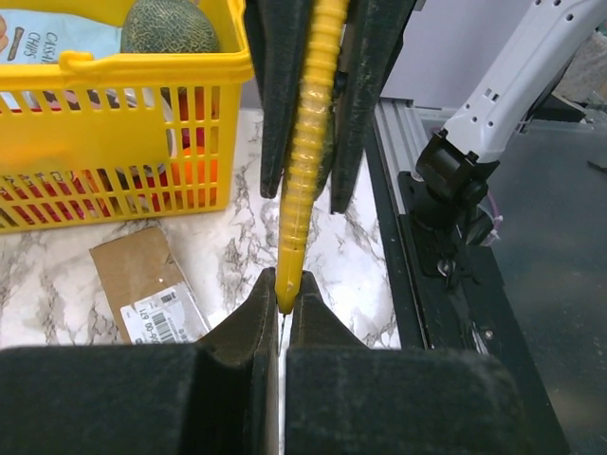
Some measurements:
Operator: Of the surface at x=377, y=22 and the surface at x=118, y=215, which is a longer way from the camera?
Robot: The surface at x=118, y=215.
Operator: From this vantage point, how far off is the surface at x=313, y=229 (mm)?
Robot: 526 millimeters.
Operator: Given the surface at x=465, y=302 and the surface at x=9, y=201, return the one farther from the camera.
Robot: The surface at x=465, y=302.
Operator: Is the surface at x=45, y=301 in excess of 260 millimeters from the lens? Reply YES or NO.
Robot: YES.
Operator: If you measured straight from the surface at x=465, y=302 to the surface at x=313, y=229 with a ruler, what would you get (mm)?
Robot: 222 millimeters.
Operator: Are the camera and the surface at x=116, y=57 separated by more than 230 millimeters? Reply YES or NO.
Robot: YES.
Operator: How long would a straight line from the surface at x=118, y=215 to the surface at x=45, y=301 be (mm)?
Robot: 128 millimeters.
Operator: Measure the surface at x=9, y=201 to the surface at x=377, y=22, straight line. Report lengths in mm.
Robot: 473 millimeters.
